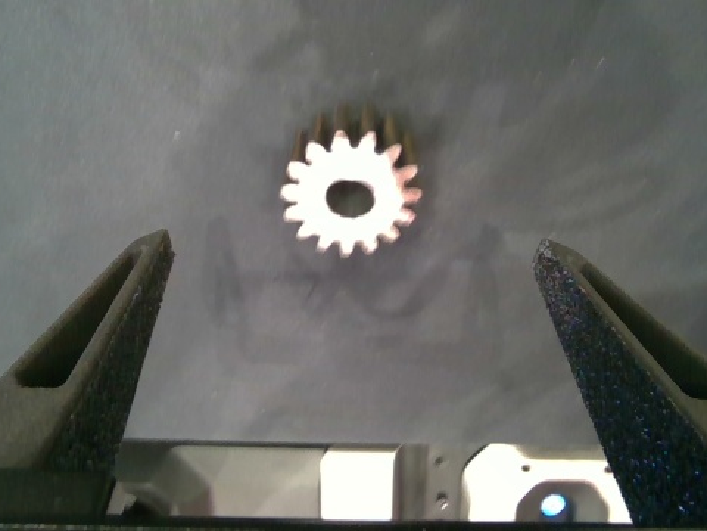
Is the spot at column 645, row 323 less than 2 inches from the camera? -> No.
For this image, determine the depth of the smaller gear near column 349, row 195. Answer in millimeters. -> ~150 millimeters.
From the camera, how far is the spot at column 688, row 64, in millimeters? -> ~147 millimeters.
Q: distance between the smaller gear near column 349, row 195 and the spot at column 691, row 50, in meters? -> ~0.106 meters.
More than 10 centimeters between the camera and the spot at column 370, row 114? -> Yes.
